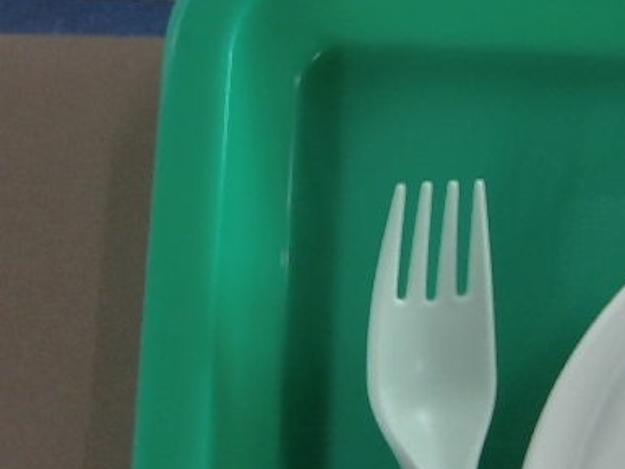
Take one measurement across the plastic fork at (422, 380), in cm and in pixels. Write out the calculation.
Real size ≈ 2.5 cm
Endpoints: (367, 380), (495, 380)
Apparent size = 495 - 367 = 128 px
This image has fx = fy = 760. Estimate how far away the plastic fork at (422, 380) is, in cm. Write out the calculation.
Depth = focal length * real size / apparent size = 760 * 2.5 / 128 = 14.8 cm
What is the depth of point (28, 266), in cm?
18.1
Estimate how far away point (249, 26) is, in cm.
15.7
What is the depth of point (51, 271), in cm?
18.1
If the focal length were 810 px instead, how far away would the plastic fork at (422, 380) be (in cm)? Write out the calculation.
Depth = focal length * real size / apparent size = 810 * 2.5 / 128 = 15.8 cm
